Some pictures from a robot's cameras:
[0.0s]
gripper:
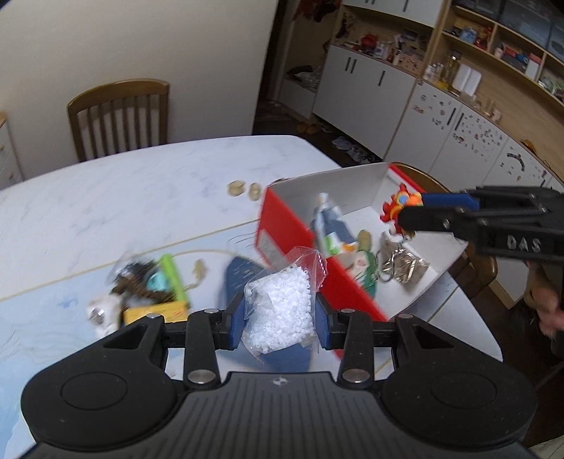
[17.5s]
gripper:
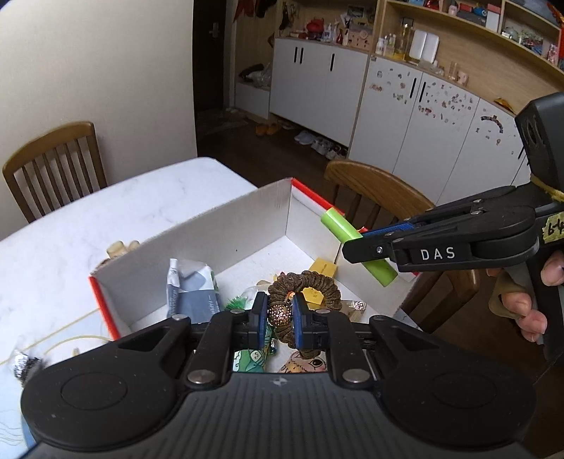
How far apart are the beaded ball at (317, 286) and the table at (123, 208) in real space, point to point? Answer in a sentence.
Measured in 3D, the distance from the beaded ball at (317, 286) to the table at (123, 208) is 0.438m.
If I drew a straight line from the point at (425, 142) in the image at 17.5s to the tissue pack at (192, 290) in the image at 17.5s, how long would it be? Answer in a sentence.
The 3D distance between the point at (425, 142) in the image at 17.5s and the tissue pack at (192, 290) in the image at 17.5s comes to 1.741m.
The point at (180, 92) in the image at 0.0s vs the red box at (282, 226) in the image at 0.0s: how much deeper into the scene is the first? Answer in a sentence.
With the red box at (282, 226) in the image at 0.0s set to zero depth, the point at (180, 92) in the image at 0.0s sits at 0.733m.
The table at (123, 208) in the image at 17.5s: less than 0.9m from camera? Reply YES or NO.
YES
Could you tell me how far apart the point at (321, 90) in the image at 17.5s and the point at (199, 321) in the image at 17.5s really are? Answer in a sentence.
The straight-line distance between the point at (321, 90) in the image at 17.5s and the point at (199, 321) in the image at 17.5s is 2.124m.
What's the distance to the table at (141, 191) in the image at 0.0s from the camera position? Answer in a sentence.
The scene depth at the table at (141, 191) in the image at 0.0s is 0.425m.
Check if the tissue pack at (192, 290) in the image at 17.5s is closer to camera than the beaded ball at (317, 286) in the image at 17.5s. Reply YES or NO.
NO
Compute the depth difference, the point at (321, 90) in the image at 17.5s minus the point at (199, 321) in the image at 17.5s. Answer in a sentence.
The point at (321, 90) in the image at 17.5s sits deeper in the scene than the point at (199, 321) in the image at 17.5s, by 1.658m.
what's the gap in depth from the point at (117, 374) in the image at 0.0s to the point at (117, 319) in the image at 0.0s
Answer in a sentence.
From the camera, the point at (117, 319) in the image at 0.0s is more distant than the point at (117, 374) in the image at 0.0s by 0.192m.
